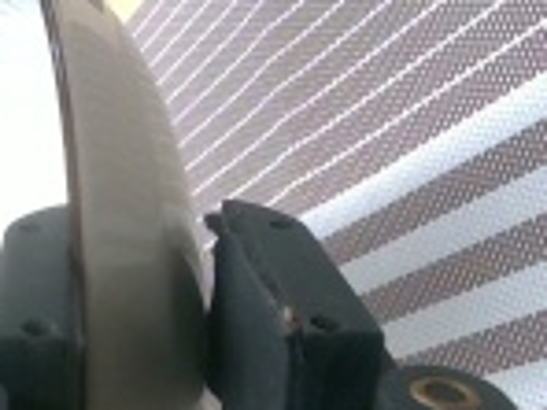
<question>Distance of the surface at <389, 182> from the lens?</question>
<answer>10.4 inches</answer>
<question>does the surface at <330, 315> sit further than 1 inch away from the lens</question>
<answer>yes</answer>
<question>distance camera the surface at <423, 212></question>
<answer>10.0 inches</answer>
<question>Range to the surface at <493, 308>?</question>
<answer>9.2 inches</answer>
